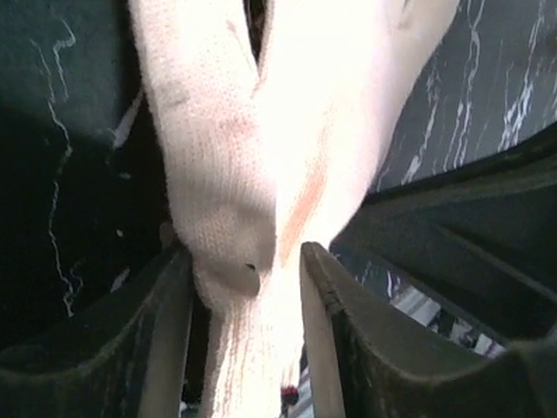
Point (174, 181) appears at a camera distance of 130 mm.
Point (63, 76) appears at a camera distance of 107 mm.
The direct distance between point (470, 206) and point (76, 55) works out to 137 mm.
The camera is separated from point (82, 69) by 110 mm.
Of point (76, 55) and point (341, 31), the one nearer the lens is point (76, 55).
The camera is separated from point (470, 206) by 190 mm.
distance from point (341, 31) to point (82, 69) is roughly 86 mm
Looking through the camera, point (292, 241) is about 172 mm away.
